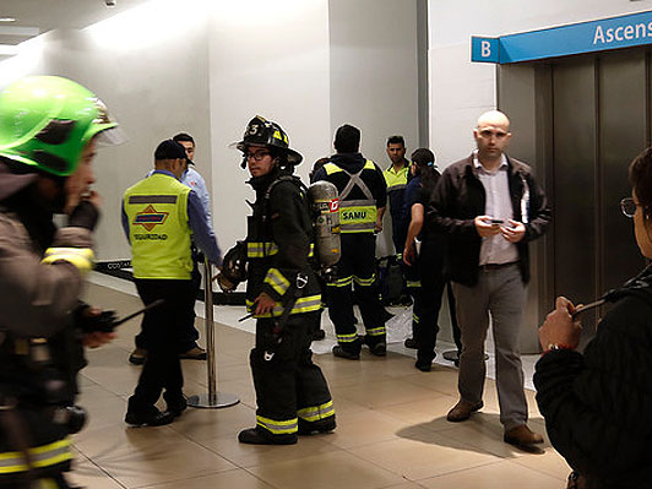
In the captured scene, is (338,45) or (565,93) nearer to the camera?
(565,93)

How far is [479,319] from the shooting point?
220 inches

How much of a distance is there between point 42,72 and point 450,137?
34.9 ft

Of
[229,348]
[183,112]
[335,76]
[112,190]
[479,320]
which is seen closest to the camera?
[479,320]

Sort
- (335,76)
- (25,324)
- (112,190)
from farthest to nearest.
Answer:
(112,190) > (335,76) > (25,324)

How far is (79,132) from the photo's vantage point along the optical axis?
2.47 meters

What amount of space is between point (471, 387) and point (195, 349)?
2.78m

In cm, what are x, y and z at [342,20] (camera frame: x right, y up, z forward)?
(17, 228, 987)

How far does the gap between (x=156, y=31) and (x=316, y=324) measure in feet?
26.2

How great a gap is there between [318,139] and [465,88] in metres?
2.65

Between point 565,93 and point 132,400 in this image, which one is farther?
point 565,93

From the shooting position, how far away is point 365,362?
7565 mm

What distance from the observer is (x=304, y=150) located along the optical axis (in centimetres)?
1007

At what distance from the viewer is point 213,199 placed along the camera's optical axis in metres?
11.1

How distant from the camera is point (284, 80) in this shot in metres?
10.2

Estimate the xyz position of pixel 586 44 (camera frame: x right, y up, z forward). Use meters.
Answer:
(1.74, 1.33, 6.54)

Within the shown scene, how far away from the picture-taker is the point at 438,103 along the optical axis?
25.6ft

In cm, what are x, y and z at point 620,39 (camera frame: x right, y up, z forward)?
(189, 131, 628)

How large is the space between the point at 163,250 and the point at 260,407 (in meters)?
1.16

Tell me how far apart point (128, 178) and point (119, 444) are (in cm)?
907

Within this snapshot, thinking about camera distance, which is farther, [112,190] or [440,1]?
[112,190]

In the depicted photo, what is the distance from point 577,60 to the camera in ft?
23.0

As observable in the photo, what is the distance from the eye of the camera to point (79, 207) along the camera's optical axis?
2.62m
